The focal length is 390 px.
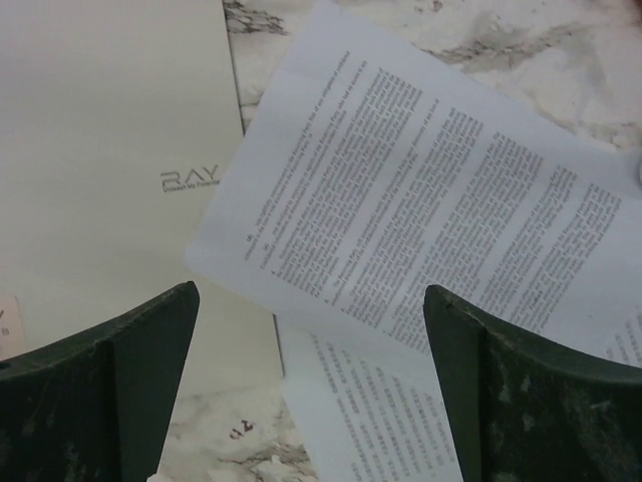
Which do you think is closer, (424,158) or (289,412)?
(424,158)

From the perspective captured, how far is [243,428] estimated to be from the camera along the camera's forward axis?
29.4 cm

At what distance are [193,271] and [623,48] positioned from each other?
0.331 m

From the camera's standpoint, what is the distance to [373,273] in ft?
0.914

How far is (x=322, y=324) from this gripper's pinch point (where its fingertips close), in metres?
0.139

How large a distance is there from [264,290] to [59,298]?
0.502 ft

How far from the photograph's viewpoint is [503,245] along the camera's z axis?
275 mm

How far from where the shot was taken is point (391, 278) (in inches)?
10.97

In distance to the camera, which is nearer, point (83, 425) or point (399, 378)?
point (83, 425)

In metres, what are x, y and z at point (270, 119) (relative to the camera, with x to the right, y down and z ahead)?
(-0.037, -0.086, 0.272)

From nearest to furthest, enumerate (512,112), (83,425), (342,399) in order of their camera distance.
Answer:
1. (83,425)
2. (512,112)
3. (342,399)

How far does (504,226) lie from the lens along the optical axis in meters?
0.273

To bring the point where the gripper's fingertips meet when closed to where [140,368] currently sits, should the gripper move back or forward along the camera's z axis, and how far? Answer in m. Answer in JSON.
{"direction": "back", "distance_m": 0.044}

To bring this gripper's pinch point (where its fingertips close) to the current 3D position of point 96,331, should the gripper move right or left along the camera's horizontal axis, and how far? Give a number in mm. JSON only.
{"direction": "left", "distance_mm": 52}

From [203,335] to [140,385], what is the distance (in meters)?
0.184

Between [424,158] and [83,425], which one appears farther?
[424,158]

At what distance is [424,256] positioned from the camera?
0.277 m

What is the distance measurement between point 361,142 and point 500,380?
0.693ft

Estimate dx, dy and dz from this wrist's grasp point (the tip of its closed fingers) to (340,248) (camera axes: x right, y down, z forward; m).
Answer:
(0.017, -0.016, 0.129)

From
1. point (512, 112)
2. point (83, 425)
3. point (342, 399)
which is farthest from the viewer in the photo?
point (342, 399)

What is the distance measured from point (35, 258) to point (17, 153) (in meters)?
0.077

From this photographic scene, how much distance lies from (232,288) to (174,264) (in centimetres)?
4.5

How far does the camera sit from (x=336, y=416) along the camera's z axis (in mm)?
290

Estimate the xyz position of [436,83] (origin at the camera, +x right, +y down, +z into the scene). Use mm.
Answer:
(77, -110, 268)

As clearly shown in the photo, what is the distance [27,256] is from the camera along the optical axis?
28.5 centimetres

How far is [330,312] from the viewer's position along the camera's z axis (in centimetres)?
28.2

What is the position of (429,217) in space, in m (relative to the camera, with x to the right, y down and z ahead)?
(0.074, -0.019, 0.275)
